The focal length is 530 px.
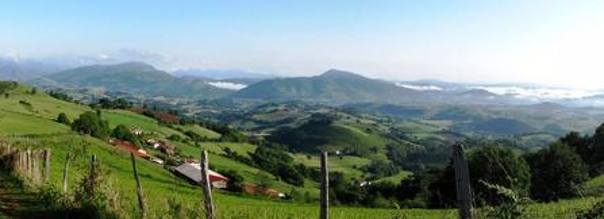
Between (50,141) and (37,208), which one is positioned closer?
(37,208)

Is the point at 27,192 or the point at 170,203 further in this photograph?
the point at 27,192

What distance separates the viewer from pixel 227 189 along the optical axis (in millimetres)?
61804

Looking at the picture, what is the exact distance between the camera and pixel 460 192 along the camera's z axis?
7.86m

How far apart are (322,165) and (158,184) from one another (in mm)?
36051

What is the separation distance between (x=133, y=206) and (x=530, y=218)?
1106 cm

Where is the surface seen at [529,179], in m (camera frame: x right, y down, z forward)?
(23.24, 7.13, 54.77)

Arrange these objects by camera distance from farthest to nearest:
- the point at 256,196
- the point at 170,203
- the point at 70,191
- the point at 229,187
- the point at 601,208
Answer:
1. the point at 229,187
2. the point at 256,196
3. the point at 70,191
4. the point at 170,203
5. the point at 601,208

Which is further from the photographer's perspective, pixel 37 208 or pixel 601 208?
pixel 37 208

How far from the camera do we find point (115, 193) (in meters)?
14.5

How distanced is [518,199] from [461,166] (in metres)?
0.88

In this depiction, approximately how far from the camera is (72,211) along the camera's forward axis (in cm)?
1535

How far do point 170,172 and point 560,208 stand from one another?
49.7 metres

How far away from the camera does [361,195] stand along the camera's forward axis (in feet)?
238

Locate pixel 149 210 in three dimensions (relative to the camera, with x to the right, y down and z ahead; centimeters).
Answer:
(-412, 271, 1423)

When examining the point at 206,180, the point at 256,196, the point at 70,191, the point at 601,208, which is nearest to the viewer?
the point at 601,208

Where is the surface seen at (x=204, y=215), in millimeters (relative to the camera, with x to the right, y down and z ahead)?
(-2348, 2555, 12745)

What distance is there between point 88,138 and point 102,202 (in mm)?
47208

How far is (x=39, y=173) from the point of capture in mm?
24961

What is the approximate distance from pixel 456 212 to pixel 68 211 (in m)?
11.3

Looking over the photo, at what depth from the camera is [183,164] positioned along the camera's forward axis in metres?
74.7

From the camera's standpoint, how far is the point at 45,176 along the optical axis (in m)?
22.9

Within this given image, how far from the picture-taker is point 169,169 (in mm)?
66070
